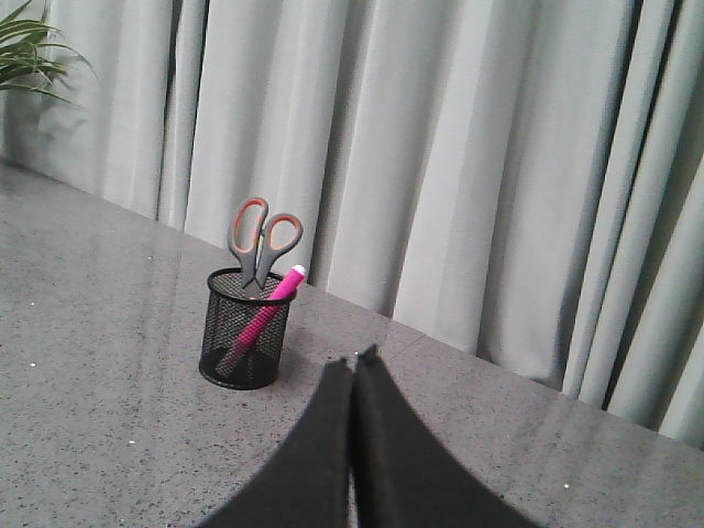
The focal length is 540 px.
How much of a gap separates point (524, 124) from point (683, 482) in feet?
1.45

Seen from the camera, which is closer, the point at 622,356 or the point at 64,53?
the point at 622,356

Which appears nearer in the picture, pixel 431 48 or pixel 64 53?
pixel 431 48

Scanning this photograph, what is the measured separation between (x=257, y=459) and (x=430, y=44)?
1.845 ft

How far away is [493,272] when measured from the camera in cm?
74.6

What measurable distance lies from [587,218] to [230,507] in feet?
2.22

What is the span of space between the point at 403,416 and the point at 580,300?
2.139 ft

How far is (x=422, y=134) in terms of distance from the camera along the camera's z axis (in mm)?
760

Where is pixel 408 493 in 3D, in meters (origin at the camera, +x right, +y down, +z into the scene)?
(0.006, 0.029, 0.066)

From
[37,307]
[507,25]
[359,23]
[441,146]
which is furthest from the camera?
[359,23]

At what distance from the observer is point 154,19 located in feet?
3.02

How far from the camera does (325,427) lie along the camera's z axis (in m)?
0.08

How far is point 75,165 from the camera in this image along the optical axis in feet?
3.60

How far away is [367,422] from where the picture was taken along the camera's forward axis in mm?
86

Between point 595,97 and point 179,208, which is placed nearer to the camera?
point 595,97

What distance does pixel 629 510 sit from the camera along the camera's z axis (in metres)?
0.48

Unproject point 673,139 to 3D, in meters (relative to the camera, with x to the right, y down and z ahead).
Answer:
(0.357, -0.128, 0.611)

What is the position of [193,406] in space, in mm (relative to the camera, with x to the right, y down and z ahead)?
(-147, 138, 486)

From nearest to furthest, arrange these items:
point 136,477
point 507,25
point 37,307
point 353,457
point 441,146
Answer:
point 353,457
point 136,477
point 37,307
point 507,25
point 441,146

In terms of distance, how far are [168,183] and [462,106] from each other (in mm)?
556

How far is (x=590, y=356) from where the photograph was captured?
0.68 metres

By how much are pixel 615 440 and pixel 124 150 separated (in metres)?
0.93

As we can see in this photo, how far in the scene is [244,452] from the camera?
442 millimetres
